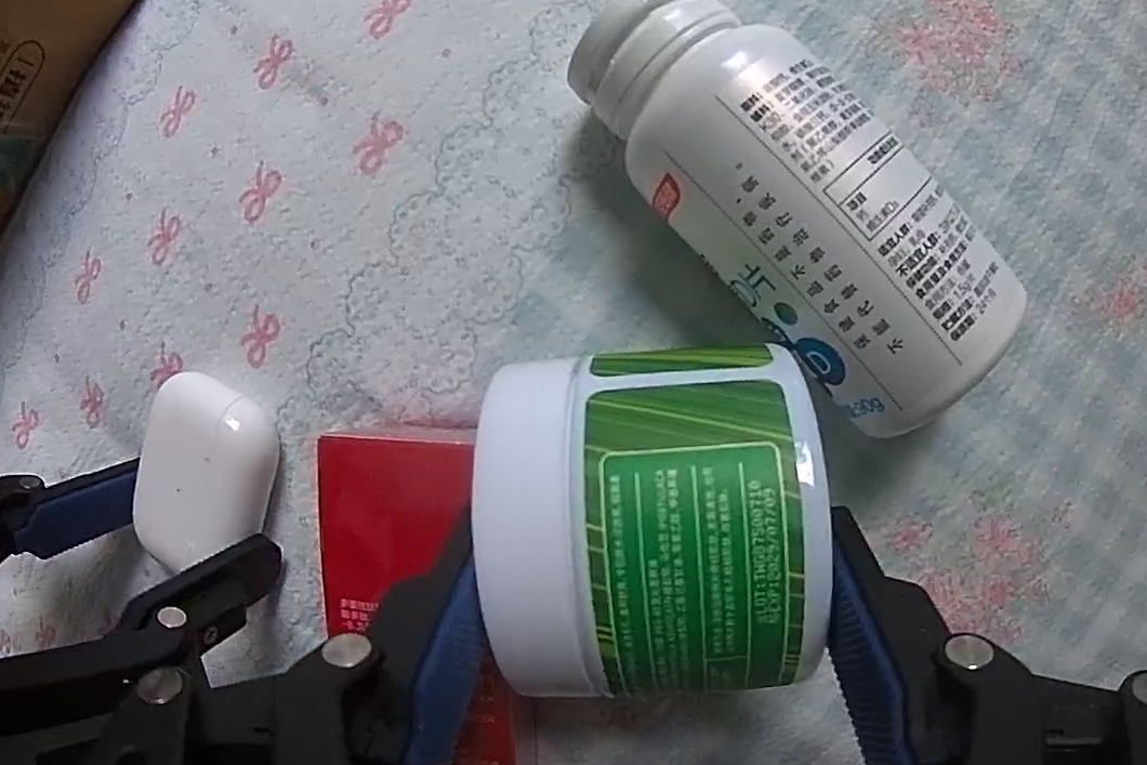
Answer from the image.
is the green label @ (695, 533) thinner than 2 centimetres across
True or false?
false
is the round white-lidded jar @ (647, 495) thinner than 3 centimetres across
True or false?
false
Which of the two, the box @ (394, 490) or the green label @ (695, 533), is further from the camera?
My answer is the box.
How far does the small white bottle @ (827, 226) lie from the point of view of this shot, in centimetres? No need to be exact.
Somewhere near 12 centimetres.
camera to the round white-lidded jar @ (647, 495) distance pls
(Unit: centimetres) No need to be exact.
The depth is 10 centimetres.
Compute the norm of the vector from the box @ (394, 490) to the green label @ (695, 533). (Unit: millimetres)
That's roughly 61 millimetres.
